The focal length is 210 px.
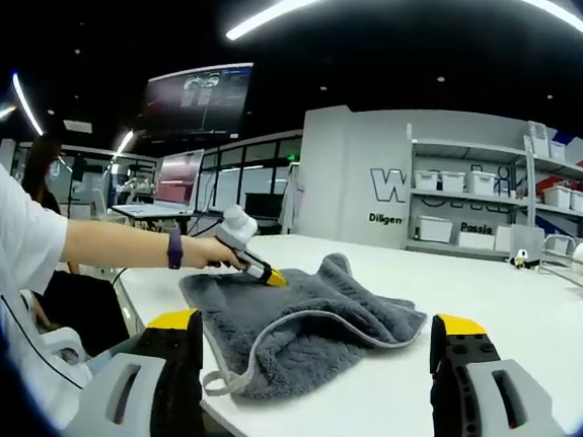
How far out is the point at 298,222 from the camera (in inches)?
128.26

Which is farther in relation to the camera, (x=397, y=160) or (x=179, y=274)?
(x=397, y=160)

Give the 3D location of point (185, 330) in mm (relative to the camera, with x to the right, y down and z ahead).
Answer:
(-50, 50, 79)

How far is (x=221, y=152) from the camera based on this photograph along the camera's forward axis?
5411mm

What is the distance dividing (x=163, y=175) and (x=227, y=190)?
174.65 inches

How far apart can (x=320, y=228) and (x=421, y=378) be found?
293.1 centimetres

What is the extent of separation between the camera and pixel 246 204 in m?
4.13

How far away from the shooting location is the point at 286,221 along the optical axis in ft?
9.86

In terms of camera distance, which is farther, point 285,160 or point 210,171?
point 210,171

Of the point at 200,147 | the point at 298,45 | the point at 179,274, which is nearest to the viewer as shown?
the point at 179,274

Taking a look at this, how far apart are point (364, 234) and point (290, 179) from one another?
4.340 ft

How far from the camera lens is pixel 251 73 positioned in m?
0.73

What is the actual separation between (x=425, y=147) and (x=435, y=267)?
1.97 meters

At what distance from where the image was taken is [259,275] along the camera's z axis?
1.339ft

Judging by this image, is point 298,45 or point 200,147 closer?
point 200,147

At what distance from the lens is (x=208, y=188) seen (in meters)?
5.63

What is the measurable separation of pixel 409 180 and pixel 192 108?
2051 millimetres

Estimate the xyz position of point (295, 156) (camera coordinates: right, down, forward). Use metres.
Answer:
(0.068, -1.224, 4.135)

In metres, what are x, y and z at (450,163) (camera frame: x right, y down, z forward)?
(2.063, -0.731, 2.178)

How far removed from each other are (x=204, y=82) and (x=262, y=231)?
244.1 cm

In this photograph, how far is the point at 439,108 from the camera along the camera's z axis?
7.408 ft

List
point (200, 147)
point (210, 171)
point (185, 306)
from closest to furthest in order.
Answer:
1. point (185, 306)
2. point (200, 147)
3. point (210, 171)

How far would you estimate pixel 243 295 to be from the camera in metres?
0.35
